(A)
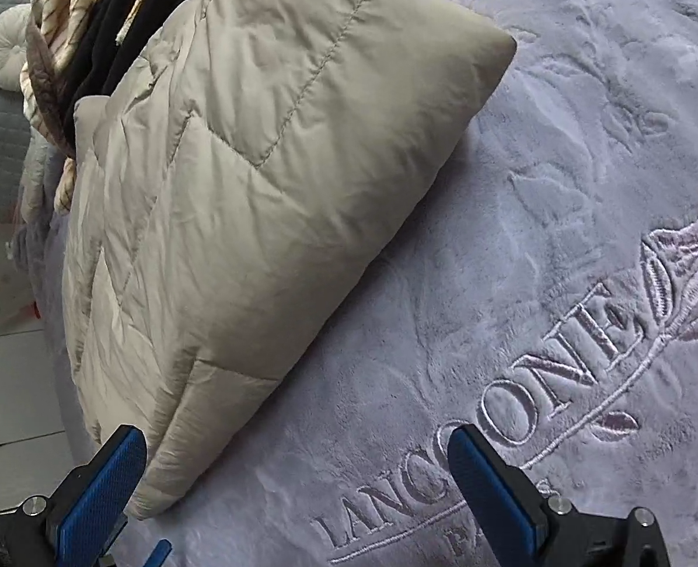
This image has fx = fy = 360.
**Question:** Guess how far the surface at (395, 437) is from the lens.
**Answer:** 16.1 centimeters

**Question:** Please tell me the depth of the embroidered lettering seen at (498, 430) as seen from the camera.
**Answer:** 13.1 centimeters

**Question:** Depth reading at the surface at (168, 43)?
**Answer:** 16.0 centimeters

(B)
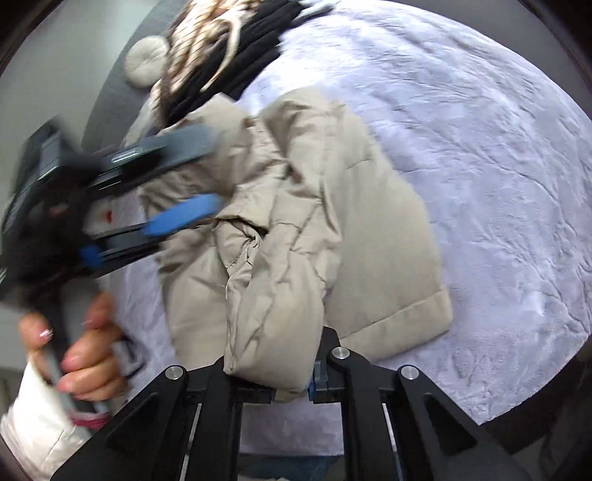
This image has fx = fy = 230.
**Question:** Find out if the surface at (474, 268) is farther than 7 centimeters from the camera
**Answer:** yes

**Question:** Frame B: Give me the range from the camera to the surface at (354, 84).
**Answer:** 22.6 centimeters

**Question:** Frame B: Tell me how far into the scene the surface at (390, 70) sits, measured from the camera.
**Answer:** 19.8 centimeters

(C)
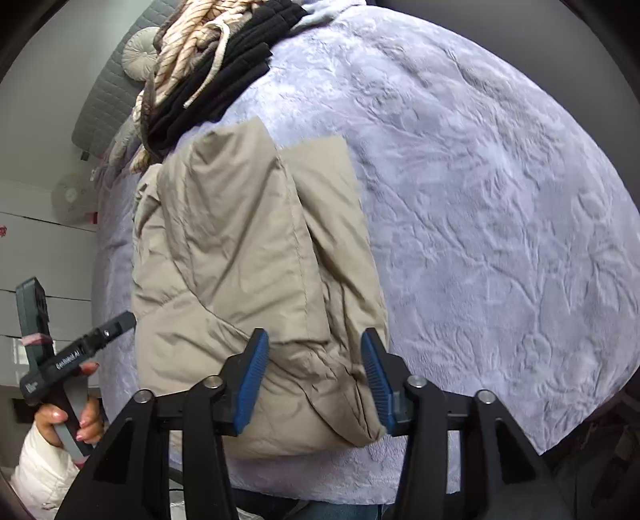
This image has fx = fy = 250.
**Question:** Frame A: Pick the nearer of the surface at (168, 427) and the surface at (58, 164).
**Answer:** the surface at (168, 427)

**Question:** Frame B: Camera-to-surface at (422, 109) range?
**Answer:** 17.5 centimeters

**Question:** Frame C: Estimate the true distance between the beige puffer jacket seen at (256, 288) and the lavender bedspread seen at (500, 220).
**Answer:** 20.0 centimeters

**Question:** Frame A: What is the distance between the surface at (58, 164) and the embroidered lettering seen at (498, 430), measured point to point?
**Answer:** 108.0 centimeters

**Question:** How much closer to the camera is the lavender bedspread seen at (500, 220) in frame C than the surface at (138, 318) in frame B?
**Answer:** 47.4 centimeters

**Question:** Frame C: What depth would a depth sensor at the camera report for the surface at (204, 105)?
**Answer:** 38.5 centimeters

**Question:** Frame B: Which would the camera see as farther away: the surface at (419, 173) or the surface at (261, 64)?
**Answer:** the surface at (261, 64)

